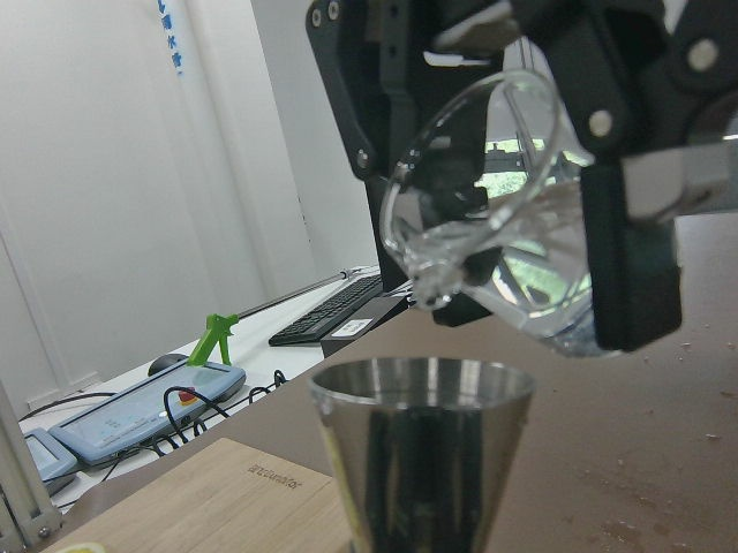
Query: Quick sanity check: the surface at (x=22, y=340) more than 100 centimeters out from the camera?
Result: Yes
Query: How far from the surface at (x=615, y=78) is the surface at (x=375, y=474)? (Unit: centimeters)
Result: About 9.5 centimeters
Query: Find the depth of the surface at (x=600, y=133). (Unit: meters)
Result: About 0.106 meters
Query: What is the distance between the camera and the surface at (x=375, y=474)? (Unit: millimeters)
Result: About 121 millimeters
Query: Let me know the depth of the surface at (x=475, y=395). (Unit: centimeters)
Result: About 15.7 centimeters
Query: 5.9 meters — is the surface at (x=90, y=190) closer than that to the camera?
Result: Yes
